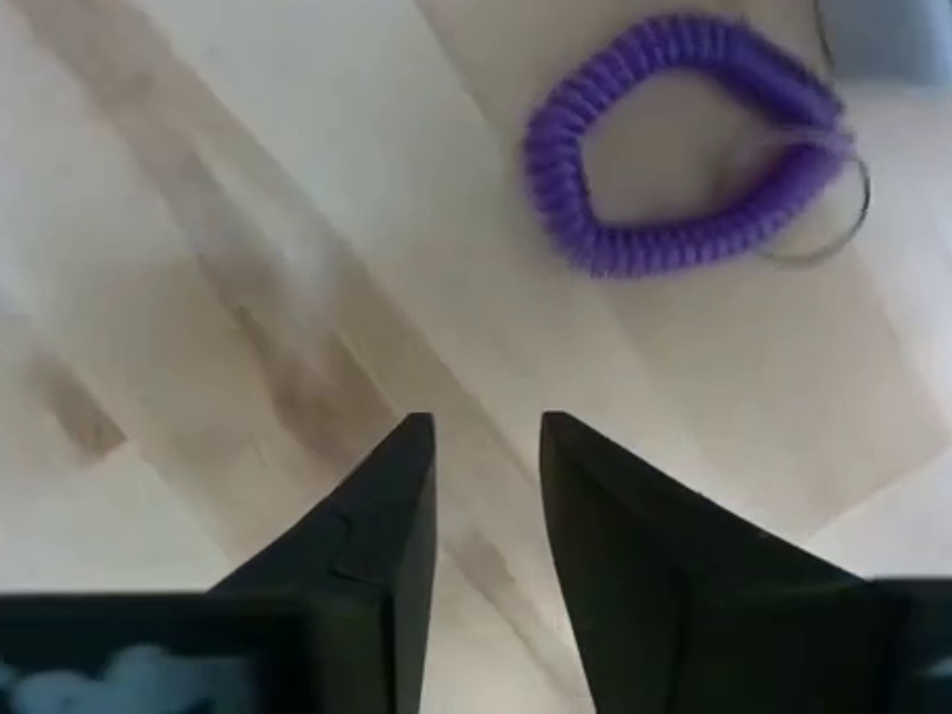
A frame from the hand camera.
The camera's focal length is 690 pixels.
The left-right offset of the purple keychain located at (689, 147) with respect to the end effector is 35 mm right.
Looking down the gripper's axis, the fingertips are behind the purple keychain located at (689, 147) by 31 mm.
